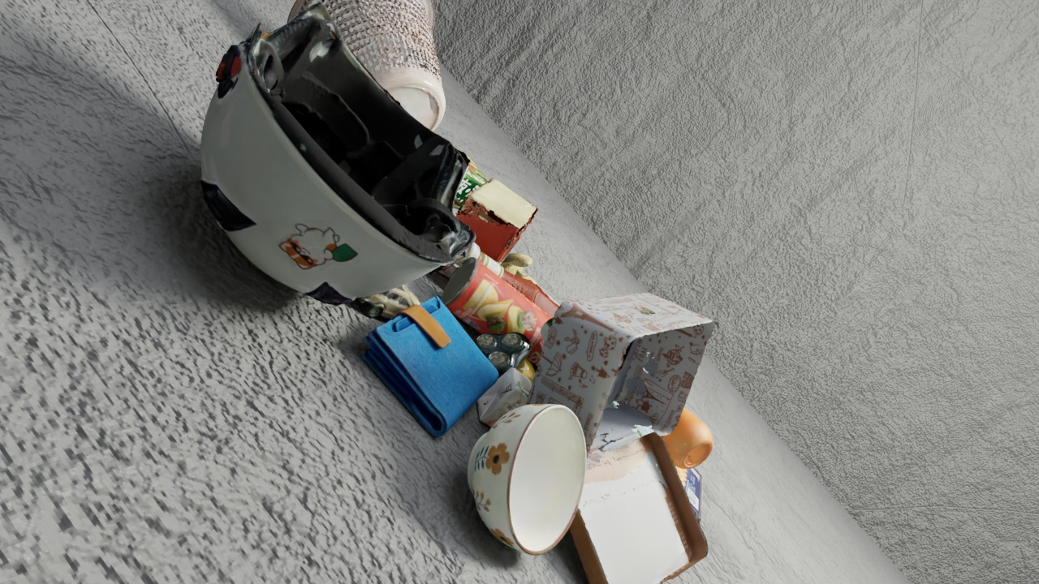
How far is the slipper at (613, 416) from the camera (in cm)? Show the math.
Opposite edges: (553, 319), (598, 464)
True size across the line of sight ≈ 17.2 cm
Size in pixels = √((598 − 553)² + (464 − 319)²) = 152 px
Focal length ≈ 740 px
Distance = focal length × true size / size in pixels = 740 × 17.2 / 152 = 83.7 cm
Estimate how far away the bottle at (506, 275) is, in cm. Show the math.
Opposite edges: (470, 248), (557, 309)
True size across the line of sight ≈ 13.5 cm
Size in pixels = √((557 − 470)² + (309 − 248)²) = 106 px
Distance = focal length × true size / size in pixels = 740 × 13.5 / 106 = 94.2 cm
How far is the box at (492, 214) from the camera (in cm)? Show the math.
Opposite edges: (521, 197), (482, 252)
True size across the line of sight ≈ 9.2 cm
Size in pixels = √((521 − 482)² + (252 − 197)²) = 67 px
Distance = focal length × true size / size in pixels = 740 × 9.2 / 67 = 101.6 cm
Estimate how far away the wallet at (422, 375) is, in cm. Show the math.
Opposite edges: (377, 326), (455, 423)
True size across the line of sight ≈ 11.1 cm
Size in pixels = √((455 − 377)² + (423 − 326)²) = 124 px
Distance = focal length × true size / size in pixels = 740 × 11.1 / 124 = 66.2 cm
